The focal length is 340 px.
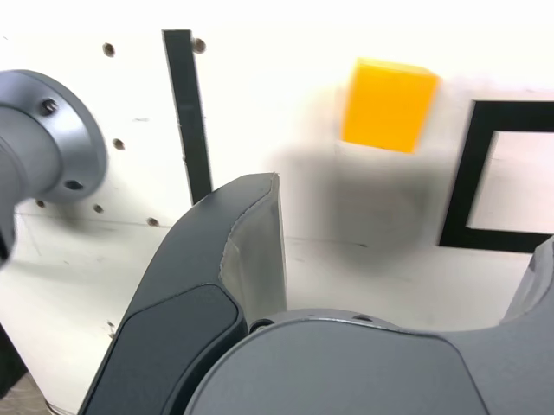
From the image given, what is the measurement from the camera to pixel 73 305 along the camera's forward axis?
1.214ft

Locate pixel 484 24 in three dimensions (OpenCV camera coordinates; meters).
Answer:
(0.113, -0.099, 0.181)

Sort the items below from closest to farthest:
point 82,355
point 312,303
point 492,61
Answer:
1. point 492,61
2. point 312,303
3. point 82,355

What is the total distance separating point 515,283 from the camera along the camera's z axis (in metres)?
0.255

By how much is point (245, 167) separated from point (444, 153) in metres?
0.135

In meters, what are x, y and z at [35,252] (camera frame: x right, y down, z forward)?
(-0.242, 0.044, 0.338)

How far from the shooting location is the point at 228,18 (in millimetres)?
202

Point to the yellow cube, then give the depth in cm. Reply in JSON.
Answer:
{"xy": [389, 104], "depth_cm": 17.1}

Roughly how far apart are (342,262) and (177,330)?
0.221 metres

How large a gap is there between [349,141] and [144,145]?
15.6 cm

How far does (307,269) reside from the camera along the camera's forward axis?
284 mm

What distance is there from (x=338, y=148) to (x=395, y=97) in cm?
6.4

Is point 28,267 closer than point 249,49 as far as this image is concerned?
No

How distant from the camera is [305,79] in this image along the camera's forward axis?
21.1 centimetres

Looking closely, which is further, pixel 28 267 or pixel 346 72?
pixel 28 267

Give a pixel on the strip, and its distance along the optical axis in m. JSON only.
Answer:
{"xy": [189, 121], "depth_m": 0.239}

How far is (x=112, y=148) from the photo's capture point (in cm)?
26.1

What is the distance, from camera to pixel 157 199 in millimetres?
278

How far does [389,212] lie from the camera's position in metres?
0.245
